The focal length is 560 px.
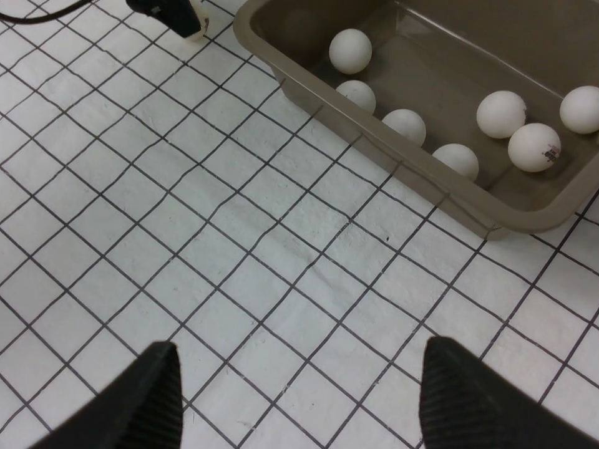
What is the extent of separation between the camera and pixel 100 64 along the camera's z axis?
0.570 m

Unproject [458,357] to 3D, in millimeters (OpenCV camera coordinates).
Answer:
(29, 24, 105)

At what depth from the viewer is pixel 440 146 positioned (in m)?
0.510

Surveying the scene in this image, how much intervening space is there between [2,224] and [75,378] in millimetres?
161

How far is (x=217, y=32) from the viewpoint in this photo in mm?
584

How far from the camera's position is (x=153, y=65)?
56.7 cm

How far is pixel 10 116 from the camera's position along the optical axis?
1.782ft

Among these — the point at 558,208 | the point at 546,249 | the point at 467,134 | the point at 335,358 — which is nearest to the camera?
the point at 558,208

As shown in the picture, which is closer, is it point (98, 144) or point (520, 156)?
point (520, 156)

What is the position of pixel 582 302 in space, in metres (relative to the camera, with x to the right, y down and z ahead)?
(0.216, 0.059, 0.441)

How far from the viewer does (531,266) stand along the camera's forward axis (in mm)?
455

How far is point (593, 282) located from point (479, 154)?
139 mm

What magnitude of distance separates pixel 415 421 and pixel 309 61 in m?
0.343

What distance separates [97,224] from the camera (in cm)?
48.6

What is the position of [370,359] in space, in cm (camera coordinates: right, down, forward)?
(5.3, 10.1, 42.5)

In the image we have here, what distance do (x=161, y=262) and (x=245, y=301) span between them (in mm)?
80

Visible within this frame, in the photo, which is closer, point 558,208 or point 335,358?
point 558,208

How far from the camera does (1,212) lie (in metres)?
0.494

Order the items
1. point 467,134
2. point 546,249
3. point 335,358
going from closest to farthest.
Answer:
point 335,358 → point 546,249 → point 467,134

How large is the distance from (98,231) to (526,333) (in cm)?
35.5

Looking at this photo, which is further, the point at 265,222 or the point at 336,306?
the point at 265,222

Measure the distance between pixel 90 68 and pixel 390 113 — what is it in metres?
0.304

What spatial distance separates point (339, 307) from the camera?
1.458 ft
